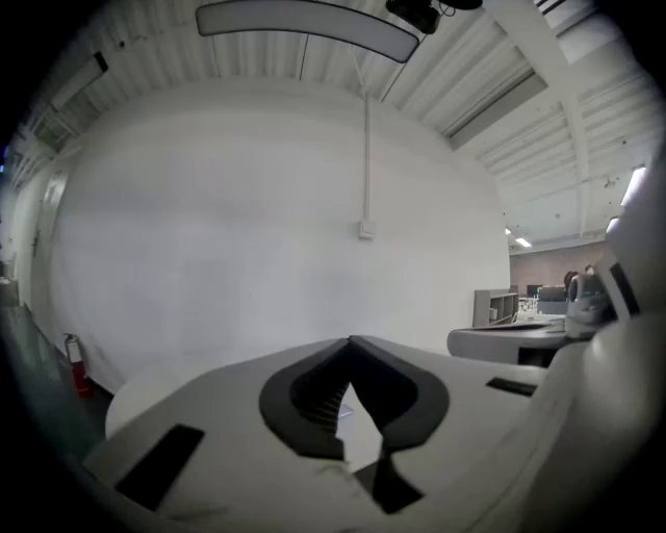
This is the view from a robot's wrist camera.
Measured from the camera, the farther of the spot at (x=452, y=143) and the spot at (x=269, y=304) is the spot at (x=452, y=143).
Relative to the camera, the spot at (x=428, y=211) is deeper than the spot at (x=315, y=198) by 208 mm.
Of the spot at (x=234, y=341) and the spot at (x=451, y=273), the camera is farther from the spot at (x=451, y=273).
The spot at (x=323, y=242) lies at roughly 725 mm from the camera.
